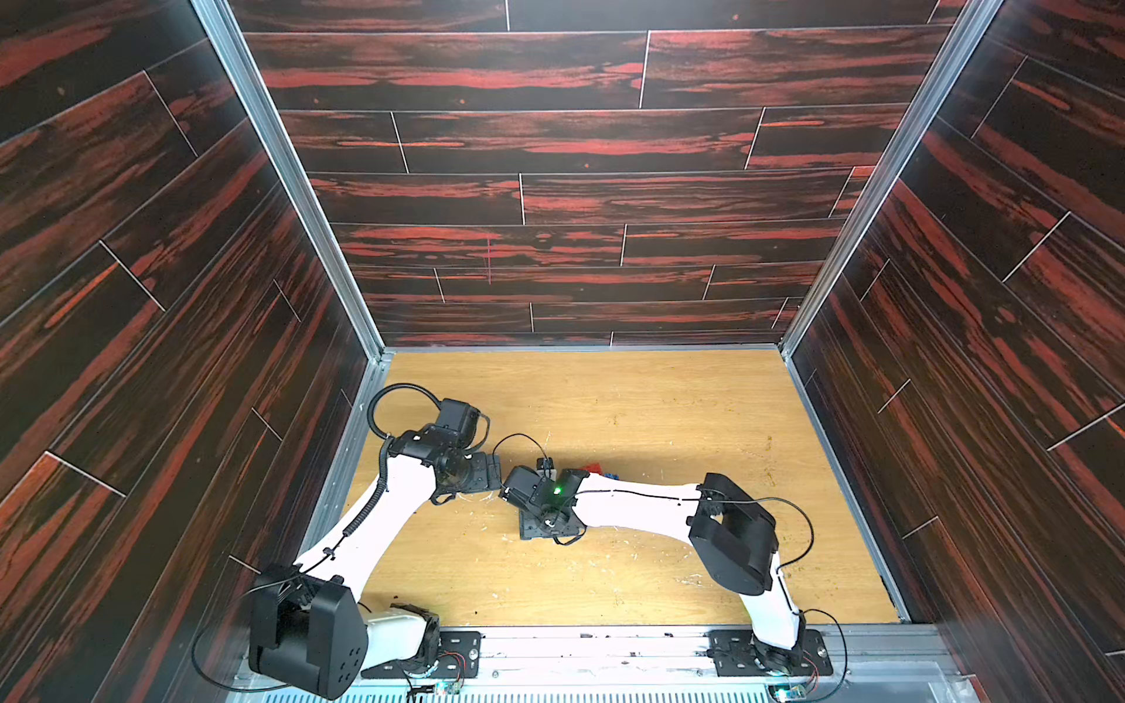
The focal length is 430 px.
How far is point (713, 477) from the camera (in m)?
0.53
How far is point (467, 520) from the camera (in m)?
0.92
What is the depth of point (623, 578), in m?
0.84
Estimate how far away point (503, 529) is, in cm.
89.8
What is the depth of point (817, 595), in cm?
81.8
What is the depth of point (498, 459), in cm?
78.4
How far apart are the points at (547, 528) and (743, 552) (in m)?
0.27
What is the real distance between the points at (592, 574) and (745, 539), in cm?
41.1
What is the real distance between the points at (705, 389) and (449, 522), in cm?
72.0
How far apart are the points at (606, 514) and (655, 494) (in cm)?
7.4
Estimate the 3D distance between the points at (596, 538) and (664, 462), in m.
0.25
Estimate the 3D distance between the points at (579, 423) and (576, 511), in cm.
48.1
